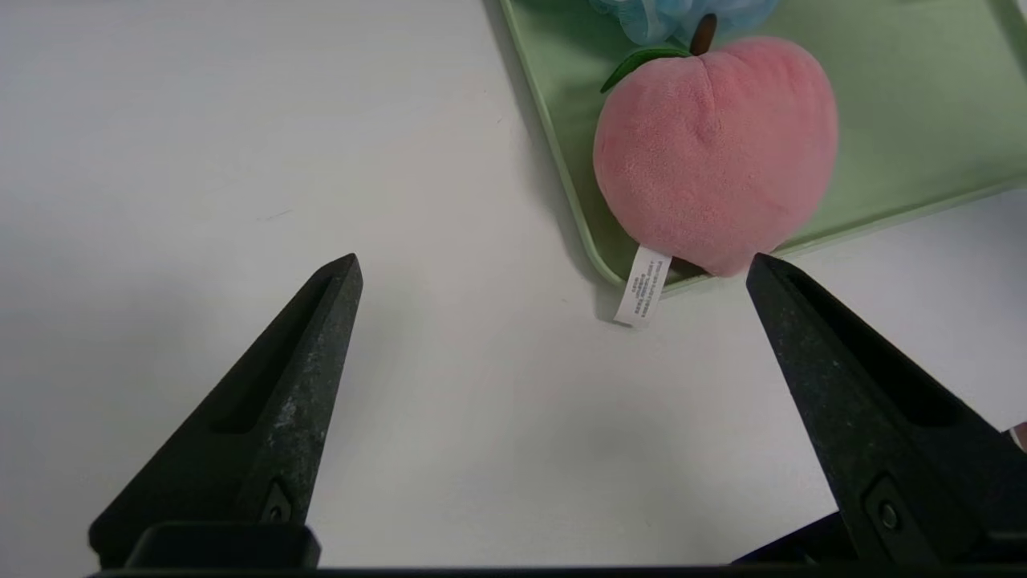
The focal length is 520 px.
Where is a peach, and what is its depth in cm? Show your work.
Pixel: (713, 152)
Opposite edges: (600, 189), (837, 134)
Apparent size = sqrt((837 - 600)^2 + (189 - 134)^2) = 243 px
True size: about 11.0 cm
Distance from the camera = focal length * true size / apparent size = 520 * 11.0 / 243 = 23.5 cm
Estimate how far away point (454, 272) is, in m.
0.269
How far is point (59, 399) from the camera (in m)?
0.226
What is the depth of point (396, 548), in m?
0.239
